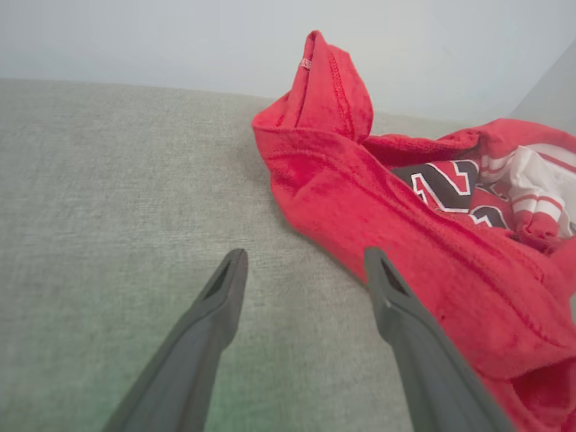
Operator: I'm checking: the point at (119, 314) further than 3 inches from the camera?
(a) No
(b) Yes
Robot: (b)
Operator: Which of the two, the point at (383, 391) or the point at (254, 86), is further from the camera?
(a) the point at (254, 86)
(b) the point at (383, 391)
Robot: (a)
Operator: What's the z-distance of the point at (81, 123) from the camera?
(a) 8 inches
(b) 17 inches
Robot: (a)
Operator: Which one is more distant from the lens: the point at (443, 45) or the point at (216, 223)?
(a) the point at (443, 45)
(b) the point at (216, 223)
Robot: (a)
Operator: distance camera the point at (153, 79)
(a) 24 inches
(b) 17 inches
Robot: (b)
